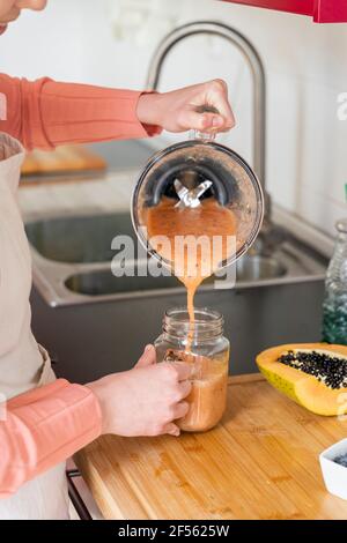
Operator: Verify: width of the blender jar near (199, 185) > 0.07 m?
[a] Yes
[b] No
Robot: a
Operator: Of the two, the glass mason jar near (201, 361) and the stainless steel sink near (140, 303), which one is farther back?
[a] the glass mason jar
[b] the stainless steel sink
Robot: b
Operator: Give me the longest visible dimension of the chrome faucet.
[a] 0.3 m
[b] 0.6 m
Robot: a
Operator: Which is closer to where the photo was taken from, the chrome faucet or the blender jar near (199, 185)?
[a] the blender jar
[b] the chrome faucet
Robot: a
